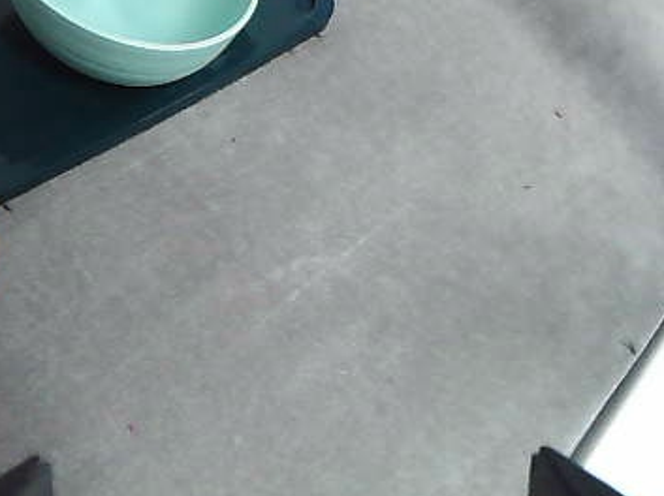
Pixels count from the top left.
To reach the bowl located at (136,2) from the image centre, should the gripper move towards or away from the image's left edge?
Towards

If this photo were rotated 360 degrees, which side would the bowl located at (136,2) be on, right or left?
Left

